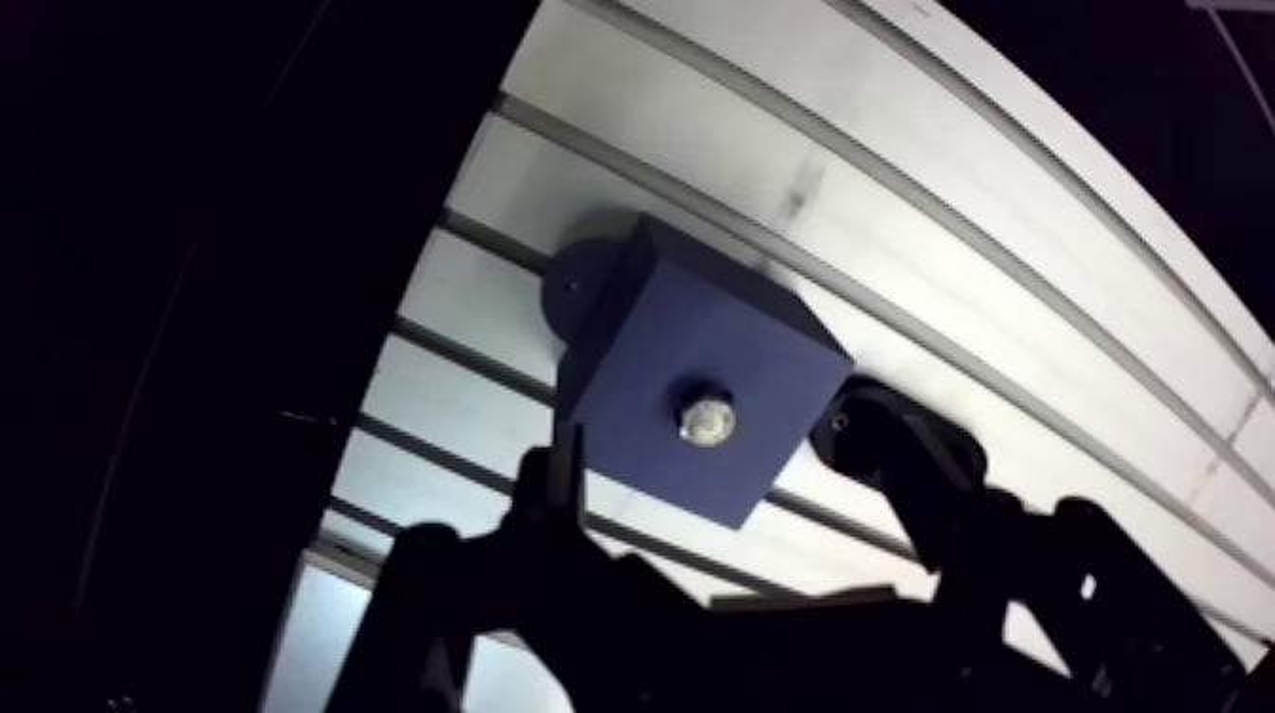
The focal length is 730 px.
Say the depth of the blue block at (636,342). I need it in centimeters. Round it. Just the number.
22
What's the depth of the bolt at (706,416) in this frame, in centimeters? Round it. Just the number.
23
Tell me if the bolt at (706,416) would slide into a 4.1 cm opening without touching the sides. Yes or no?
yes
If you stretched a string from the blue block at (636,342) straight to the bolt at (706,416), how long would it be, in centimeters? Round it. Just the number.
3
